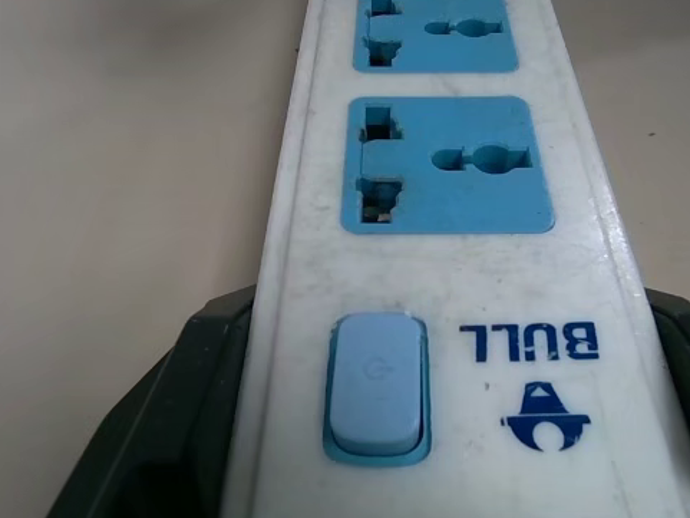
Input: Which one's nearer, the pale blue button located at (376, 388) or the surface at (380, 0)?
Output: the pale blue button located at (376, 388)
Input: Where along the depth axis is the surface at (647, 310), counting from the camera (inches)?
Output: 2.9 in
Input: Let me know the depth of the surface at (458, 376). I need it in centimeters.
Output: 7.0 cm
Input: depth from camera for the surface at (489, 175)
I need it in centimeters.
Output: 9.1 cm
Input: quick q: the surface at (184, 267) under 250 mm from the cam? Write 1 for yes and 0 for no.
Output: 1
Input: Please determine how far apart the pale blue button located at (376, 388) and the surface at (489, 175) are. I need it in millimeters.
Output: 42 mm
